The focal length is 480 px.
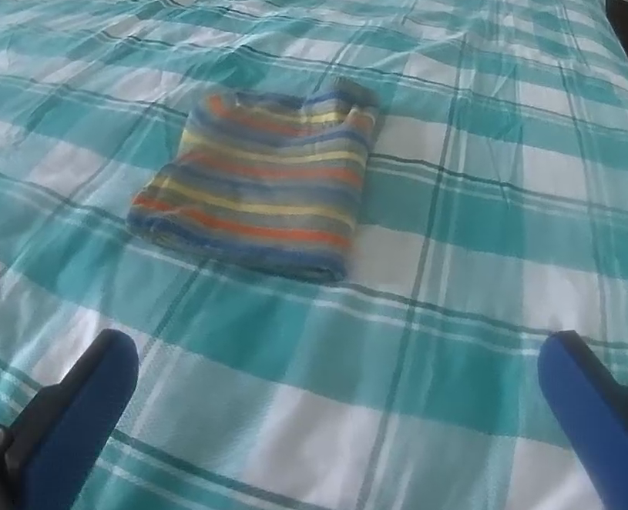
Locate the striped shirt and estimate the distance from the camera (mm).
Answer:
(264, 185), 434 mm

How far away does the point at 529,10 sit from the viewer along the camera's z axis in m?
0.871

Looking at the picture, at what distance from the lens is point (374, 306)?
0.364 metres

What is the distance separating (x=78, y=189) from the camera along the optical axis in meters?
0.440

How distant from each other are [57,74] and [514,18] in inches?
33.70

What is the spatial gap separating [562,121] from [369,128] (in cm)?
27.2

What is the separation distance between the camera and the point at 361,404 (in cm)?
31.1

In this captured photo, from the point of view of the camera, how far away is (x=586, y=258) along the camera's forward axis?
15.52 inches

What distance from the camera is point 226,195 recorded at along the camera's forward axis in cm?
41.9

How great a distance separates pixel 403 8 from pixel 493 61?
0.894 ft

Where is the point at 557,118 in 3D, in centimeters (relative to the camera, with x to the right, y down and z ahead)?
(31.7, -17.1, 54.0)

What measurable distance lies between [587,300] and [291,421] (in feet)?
0.880

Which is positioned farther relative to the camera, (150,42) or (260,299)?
(150,42)

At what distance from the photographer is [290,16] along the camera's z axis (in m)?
0.746

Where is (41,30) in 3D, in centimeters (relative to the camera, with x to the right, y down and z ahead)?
(-52.2, -40.5, 71.3)

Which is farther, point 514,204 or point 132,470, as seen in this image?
point 514,204

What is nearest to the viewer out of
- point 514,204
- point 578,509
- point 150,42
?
point 578,509

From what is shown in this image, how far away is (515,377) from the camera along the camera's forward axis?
32.0 centimetres
